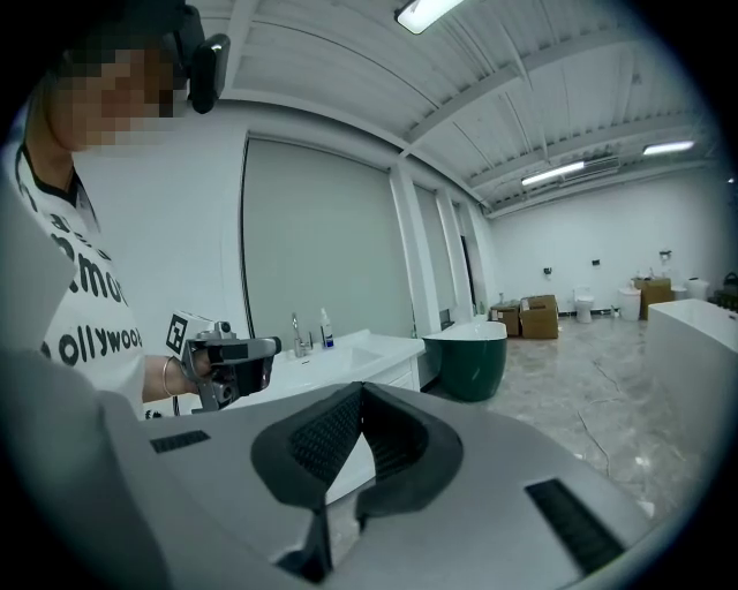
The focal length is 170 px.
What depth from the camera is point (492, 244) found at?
3121 millimetres

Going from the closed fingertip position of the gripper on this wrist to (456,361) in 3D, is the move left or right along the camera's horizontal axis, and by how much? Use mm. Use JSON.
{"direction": "right", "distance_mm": 693}

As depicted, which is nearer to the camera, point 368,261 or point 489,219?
point 368,261

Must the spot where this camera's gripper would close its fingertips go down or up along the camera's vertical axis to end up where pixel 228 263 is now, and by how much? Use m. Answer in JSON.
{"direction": "up", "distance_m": 0.225}

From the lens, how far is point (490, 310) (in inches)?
100.71

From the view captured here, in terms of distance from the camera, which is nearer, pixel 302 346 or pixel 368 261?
pixel 302 346

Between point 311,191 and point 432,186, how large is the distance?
1.85 meters

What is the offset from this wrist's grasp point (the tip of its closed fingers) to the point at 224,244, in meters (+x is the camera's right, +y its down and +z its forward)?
(-0.754, -0.328, 0.674)

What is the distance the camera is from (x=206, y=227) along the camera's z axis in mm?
728

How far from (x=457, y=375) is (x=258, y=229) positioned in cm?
179.5

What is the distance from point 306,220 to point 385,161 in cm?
124.3

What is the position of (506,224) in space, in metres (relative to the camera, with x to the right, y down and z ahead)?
(2.965, -1.491, 2.910)

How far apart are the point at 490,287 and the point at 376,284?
243.0 cm

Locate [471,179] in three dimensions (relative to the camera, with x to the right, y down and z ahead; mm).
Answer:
(1778, -1947, 2342)

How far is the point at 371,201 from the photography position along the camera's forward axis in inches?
63.19

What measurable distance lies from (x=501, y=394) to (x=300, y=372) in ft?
5.31

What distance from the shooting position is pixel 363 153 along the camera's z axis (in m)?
1.52

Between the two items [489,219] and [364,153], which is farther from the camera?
[489,219]

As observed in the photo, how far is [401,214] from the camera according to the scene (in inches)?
69.75

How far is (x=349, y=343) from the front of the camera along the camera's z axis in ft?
3.52

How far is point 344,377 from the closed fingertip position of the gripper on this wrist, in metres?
0.53

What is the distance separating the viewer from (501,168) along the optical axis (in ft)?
6.29

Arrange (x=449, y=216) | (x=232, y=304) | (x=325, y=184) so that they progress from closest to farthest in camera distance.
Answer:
(x=232, y=304) < (x=325, y=184) < (x=449, y=216)

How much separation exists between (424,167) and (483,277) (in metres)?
1.92

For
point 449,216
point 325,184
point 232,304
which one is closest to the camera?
point 232,304

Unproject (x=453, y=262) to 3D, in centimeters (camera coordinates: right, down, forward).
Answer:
(125.2, -46.9, 227.9)

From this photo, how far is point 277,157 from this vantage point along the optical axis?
3.578ft
